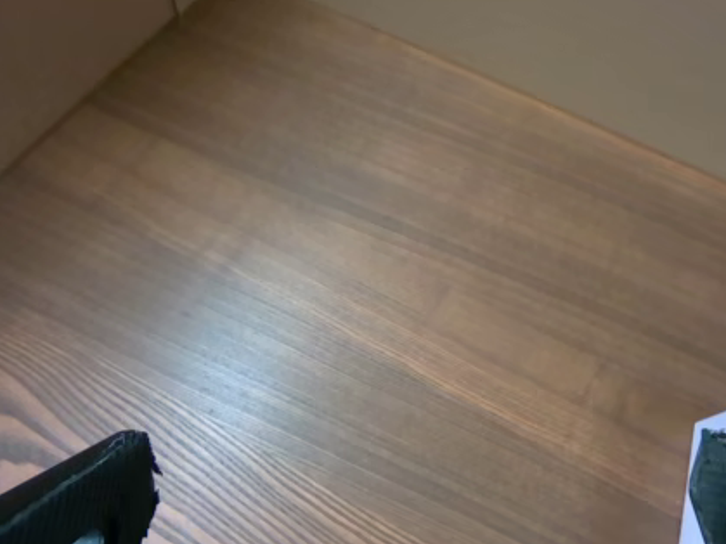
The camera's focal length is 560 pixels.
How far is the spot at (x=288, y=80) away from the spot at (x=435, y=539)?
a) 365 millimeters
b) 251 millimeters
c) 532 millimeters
c)
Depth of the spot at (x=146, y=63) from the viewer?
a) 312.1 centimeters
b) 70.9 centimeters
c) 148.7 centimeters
b)
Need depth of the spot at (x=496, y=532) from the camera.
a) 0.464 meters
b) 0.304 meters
a)
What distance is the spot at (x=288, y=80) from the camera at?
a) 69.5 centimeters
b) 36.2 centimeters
a)
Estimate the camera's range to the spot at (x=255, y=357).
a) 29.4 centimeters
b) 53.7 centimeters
b)
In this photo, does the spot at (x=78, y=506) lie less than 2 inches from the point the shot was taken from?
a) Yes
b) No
b)
